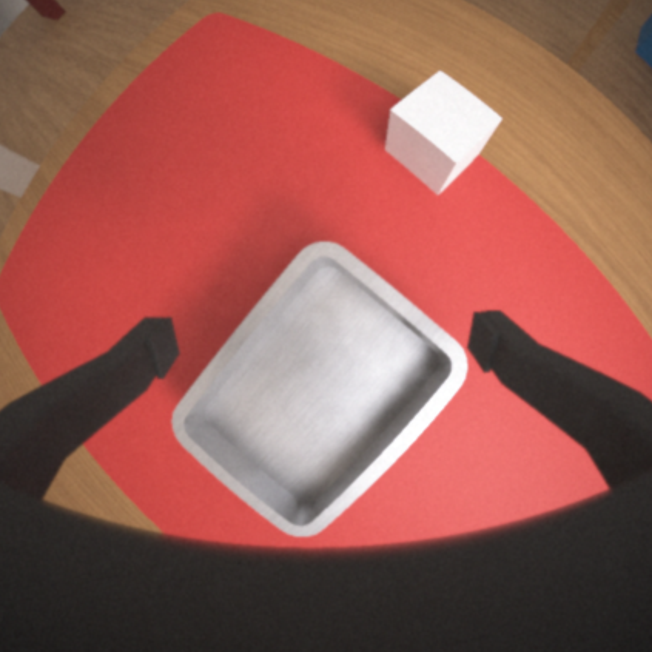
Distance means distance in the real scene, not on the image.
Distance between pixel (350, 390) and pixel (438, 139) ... 0.126 m
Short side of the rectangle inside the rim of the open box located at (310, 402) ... 0.077 m
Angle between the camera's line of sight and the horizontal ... 85°
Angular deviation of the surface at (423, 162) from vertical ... 0°
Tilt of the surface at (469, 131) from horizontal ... 0°
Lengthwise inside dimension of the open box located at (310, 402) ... 0.106 m
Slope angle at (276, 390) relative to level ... 0°
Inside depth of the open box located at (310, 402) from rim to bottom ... 0.025 m
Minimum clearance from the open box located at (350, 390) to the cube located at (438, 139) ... 0.061 m
